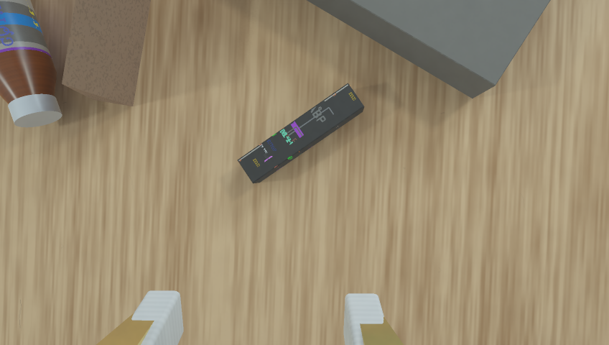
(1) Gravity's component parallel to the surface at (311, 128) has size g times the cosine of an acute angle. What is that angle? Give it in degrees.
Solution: 90
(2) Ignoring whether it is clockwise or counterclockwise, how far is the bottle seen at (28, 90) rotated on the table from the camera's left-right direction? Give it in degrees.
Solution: 69
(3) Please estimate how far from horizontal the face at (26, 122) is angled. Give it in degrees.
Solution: 90
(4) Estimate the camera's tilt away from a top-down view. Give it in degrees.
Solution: 5
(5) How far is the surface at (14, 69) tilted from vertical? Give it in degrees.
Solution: 58
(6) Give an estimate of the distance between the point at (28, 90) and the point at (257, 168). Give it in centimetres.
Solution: 16.9
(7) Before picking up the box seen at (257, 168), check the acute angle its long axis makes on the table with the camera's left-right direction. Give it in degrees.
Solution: 34
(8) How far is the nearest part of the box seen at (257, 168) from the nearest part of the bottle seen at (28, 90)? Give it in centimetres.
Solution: 13.8
